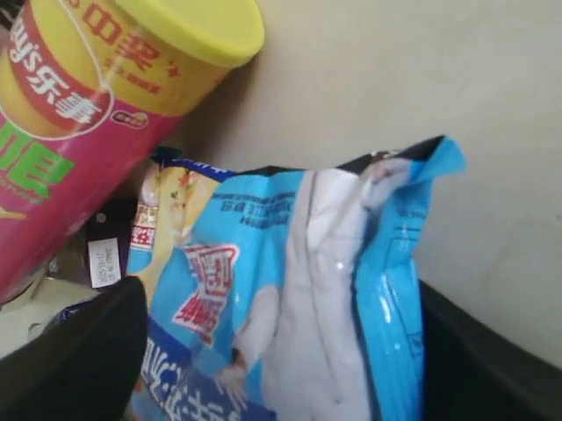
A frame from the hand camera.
**Depth order question: does point 93,370 come after point 15,165 going away from the camera? Write 1 for yes and 0 for no.**
0

**What's the distance to point 338,139 from the camera position?**
12.5 cm

**From point 457,406, how far is point 15,165?**
13.6 cm

**At what distance from the camera does point 109,293 appear?**
10.2 cm

**I'm trying to tell which is farther from the camera, point 425,239 or point 457,406.**
point 425,239

